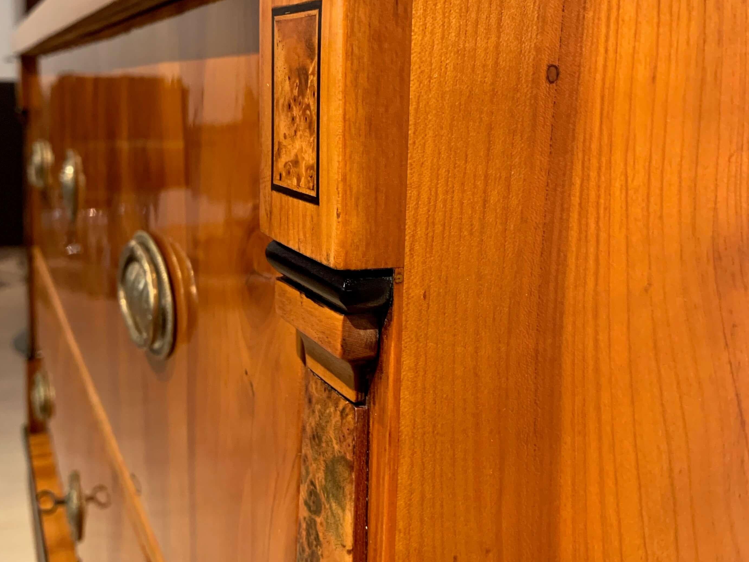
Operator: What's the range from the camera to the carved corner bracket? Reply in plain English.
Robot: Looks like 376 millimeters.
